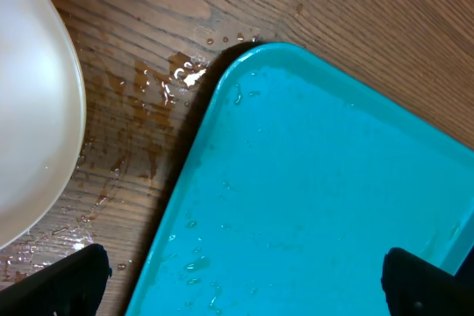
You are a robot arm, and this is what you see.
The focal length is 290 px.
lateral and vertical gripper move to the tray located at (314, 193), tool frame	Right 6.5 cm / down 7.3 cm.
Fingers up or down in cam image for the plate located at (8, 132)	Up.
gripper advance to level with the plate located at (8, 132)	7.8 cm.
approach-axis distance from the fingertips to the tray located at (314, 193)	15.3 cm.
